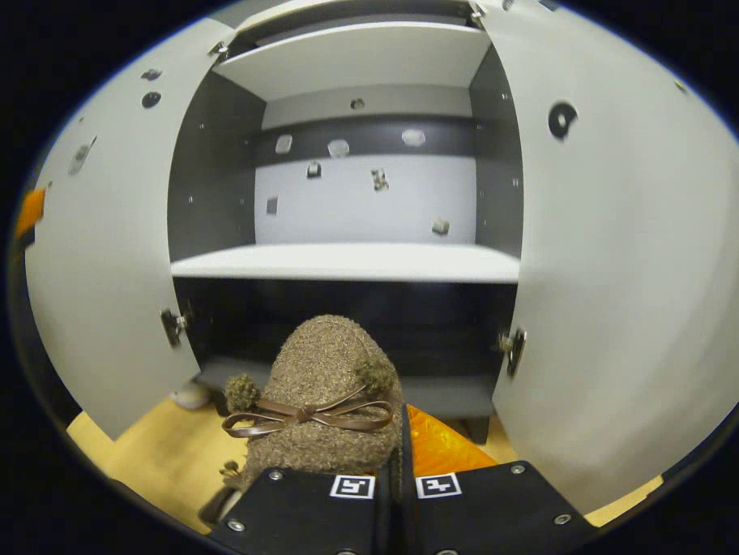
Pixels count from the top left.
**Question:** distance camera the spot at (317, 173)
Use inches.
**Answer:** Roughly 21.8 inches from the viewpoint.

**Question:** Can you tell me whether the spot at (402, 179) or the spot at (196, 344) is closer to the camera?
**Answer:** Closer: the spot at (196, 344)

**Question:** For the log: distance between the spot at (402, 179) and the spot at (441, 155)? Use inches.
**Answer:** About 4.4 inches, straight-line.

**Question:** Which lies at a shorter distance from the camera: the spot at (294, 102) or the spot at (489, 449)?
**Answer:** The spot at (489, 449) is closer to the camera.

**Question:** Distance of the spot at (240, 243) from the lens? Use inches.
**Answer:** Roughly 19.6 inches.

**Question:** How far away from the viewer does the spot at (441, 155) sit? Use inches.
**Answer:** 20.0 inches from the camera.

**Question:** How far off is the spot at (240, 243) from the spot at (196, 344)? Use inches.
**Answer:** They're about 10.1 inches apart.

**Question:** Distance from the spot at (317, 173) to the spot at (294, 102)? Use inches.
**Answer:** About 9.8 inches, straight-line.

